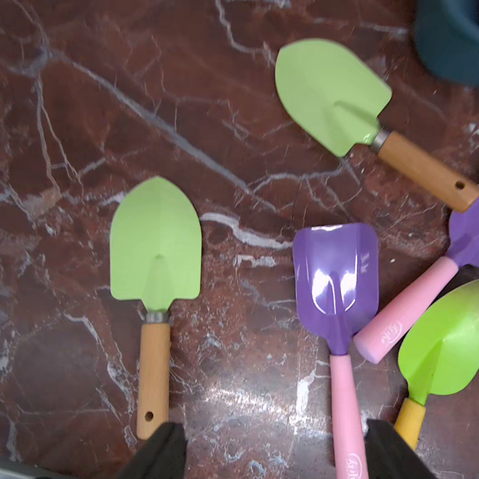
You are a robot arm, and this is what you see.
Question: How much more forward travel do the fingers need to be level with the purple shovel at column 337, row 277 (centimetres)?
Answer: 15.0 centimetres

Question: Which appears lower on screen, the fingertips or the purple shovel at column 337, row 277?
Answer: the fingertips

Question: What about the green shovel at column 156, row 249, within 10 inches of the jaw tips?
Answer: yes

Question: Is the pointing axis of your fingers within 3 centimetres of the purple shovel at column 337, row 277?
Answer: no

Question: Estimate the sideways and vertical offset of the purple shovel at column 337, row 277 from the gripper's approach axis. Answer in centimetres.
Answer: right by 5.1 centimetres, down by 3.0 centimetres

